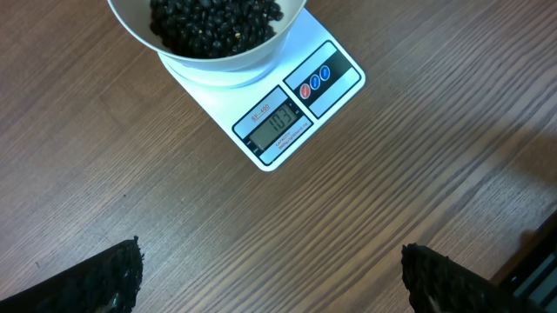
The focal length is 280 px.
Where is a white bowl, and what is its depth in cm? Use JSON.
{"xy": [137, 16], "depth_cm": 24.5}
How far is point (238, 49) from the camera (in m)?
0.262
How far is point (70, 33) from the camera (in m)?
0.316
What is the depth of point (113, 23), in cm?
31.8
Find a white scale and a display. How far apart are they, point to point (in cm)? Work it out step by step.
White scale: at (271, 101), depth ≈ 29.3 cm
Display: at (283, 117), depth ≈ 29.4 cm
Difference across the image ≈ 2.1 cm
Depth difference = 29.4 - 29.3 = 0.1 cm
Straight-line distance = √(difference across the image² + depth difference²) = √(2.1² + 0.1²) = 2.1 cm
